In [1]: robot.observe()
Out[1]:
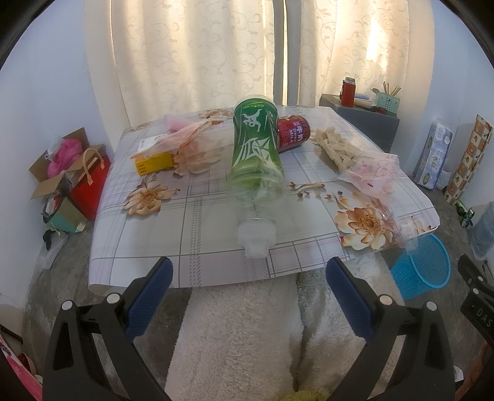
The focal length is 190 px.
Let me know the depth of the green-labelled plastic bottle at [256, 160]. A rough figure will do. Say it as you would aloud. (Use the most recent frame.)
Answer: Two hundred millimetres.
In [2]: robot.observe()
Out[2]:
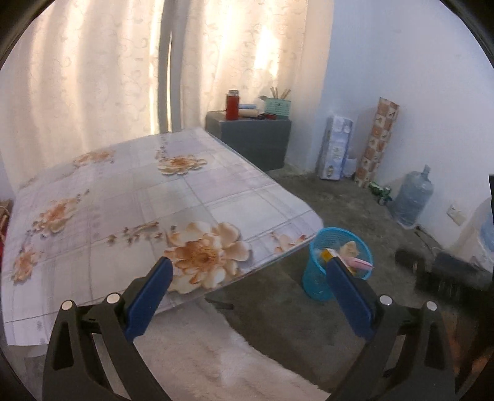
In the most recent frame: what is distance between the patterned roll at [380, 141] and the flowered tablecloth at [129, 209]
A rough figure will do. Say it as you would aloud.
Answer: One thousand five hundred fifty-one millimetres.
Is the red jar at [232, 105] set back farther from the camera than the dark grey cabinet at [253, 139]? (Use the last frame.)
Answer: Nope.
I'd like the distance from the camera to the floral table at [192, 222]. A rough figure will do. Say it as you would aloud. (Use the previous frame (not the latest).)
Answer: Two hundred forty millimetres.
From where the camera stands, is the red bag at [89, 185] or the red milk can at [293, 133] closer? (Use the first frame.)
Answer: The red milk can.
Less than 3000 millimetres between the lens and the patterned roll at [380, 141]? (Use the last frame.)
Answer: Yep.
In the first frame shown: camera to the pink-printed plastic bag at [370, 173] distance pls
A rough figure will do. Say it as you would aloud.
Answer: Two hundred seventy-nine millimetres.
